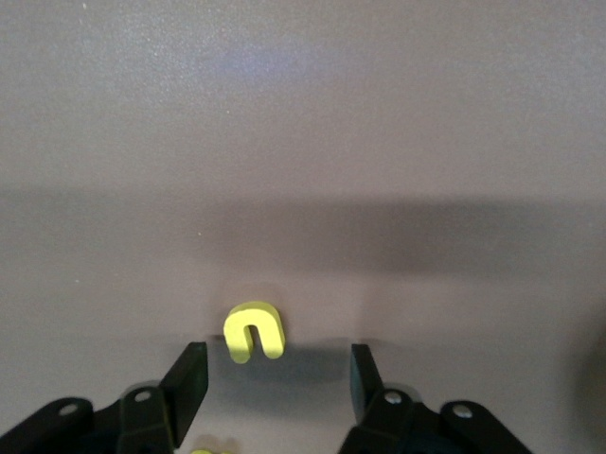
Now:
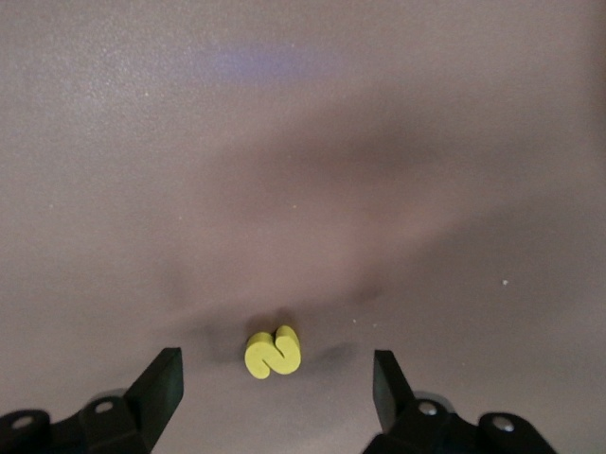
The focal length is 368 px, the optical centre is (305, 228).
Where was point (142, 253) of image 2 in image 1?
[133, 348]
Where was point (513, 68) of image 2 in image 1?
[506, 340]
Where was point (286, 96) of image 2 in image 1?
[312, 283]
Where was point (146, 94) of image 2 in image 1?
[198, 231]
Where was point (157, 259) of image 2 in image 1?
[143, 357]
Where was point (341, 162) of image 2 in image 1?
[335, 350]
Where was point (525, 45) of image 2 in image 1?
[522, 327]
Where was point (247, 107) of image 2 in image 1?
[277, 277]
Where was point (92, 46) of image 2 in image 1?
[171, 179]
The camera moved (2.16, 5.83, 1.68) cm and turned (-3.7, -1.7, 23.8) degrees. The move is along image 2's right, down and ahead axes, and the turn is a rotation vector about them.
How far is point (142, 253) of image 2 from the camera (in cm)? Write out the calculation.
Same point in image 1: (133, 348)
Lens distortion: small
Without the rotation = (133, 348) rotated by (3.7, 1.7, -23.8) degrees = (205, 376)
Disparity in y = 376 − 253 = 123 px
Pixels from centre = 376 − 228 = 148 px
Depth = (focal length × move down − pixels from centre × move ahead) / disparity = (368 × 5.83 − 148 × 1.68) / 123 = (2145.44 − 248.64) / 123 = 1896.8 / 123 = 15.4 cm
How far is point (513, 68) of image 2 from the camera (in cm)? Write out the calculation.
Same point in image 1: (506, 340)
Lens distortion: small
Without the rotation = (506, 340) rotated by (3.7, 1.7, -23.8) degrees = (542, 224)
Disparity in y = 224 − 68 = 156 px
Pixels from centre = 224 − 228 = -4 px
Depth = (focal length × move down − pixels from centre × move ahead) / disparity = (368 × 5.83 − (-4) × 1.68) / 156 = (2145.44 − (-6.72)) / 156 = 2152.16 / 156 = 13.8 cm
